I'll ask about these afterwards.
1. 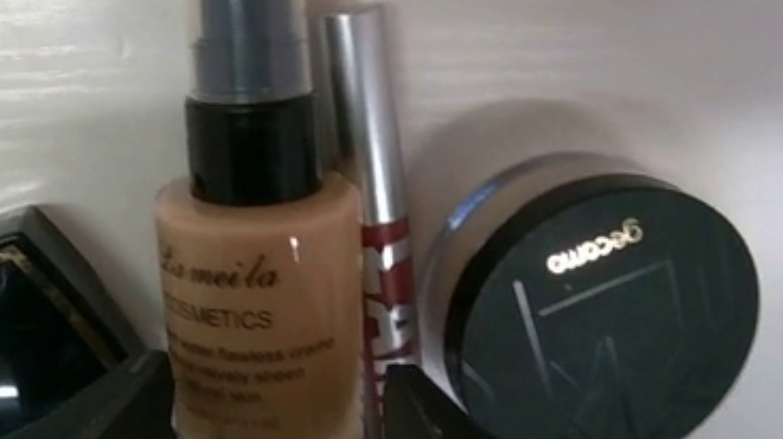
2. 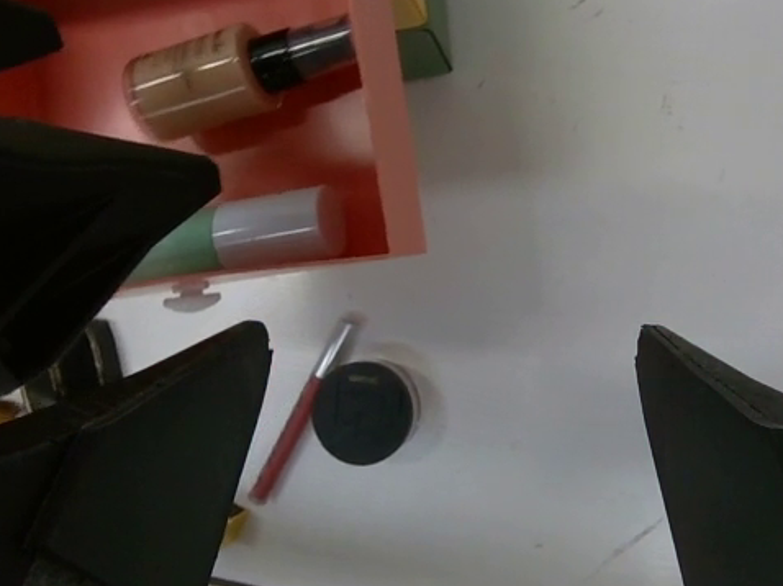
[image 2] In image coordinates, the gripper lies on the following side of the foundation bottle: right.
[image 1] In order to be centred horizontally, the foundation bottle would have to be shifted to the right.
